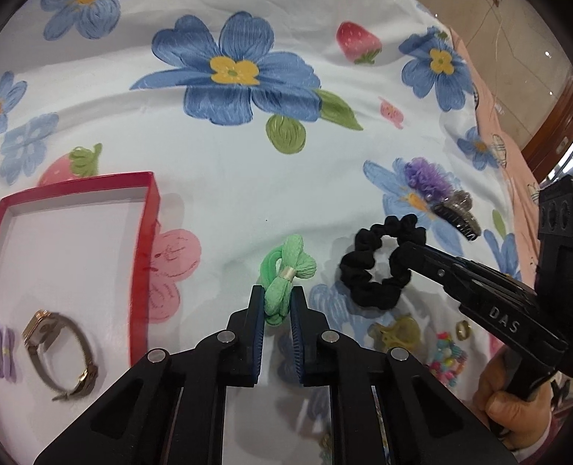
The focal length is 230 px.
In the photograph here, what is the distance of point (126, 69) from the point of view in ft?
0.649

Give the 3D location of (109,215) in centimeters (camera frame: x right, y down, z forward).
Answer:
(-13.9, -1.4, 14.1)

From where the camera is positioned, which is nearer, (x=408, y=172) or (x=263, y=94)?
(x=263, y=94)

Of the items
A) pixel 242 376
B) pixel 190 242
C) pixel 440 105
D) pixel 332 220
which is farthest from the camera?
pixel 440 105

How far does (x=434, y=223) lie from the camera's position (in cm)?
23.0

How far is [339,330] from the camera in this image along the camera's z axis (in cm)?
15.0

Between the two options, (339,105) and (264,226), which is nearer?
(264,226)

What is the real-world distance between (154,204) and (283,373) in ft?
0.477

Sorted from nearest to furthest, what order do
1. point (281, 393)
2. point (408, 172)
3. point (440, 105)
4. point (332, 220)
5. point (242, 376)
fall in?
point (242, 376)
point (281, 393)
point (332, 220)
point (408, 172)
point (440, 105)

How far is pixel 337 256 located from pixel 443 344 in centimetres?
14.2

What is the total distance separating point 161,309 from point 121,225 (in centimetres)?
7.3

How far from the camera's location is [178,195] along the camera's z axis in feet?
0.541

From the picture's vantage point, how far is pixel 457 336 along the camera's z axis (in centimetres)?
17.4

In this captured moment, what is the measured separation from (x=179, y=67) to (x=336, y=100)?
239 millimetres

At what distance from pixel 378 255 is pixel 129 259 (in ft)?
0.655

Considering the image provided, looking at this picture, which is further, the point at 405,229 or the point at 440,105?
the point at 440,105

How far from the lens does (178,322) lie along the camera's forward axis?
123 millimetres

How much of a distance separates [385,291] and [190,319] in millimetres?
138

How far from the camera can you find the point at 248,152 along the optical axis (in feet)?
0.673

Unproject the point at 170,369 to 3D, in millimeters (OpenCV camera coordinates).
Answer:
(-39, 46, 60)

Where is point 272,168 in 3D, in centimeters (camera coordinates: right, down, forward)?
(-1.2, -5.9, 20.5)

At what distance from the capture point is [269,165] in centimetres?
20.5

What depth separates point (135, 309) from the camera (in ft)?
0.324
